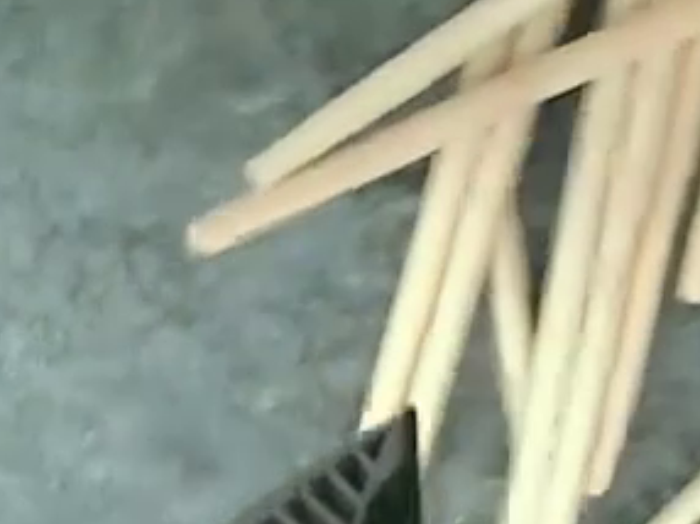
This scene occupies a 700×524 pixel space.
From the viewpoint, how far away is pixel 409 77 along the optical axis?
0.141 metres

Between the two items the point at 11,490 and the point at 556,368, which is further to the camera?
the point at 11,490

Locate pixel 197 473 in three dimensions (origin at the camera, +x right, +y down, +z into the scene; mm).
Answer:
(-24, 33, 183)

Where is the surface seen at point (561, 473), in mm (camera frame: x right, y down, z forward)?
(32, 32, 165)

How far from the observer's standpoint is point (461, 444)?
0.573ft

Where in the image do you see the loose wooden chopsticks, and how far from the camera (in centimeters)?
(588, 204), 14.7 centimeters

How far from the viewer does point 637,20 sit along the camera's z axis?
13.6 cm

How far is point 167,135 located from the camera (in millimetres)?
157

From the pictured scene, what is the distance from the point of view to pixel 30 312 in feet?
0.569

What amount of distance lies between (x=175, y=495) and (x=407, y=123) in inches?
3.02

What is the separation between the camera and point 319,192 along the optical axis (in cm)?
15.3

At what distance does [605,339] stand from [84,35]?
0.272 ft

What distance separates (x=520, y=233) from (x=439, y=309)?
0.053ft

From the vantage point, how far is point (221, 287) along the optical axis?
167 mm

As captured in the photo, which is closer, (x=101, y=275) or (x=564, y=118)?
(x=564, y=118)

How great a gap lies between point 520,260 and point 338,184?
2.7 cm

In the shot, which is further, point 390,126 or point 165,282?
point 165,282

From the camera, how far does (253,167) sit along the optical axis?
0.511 ft
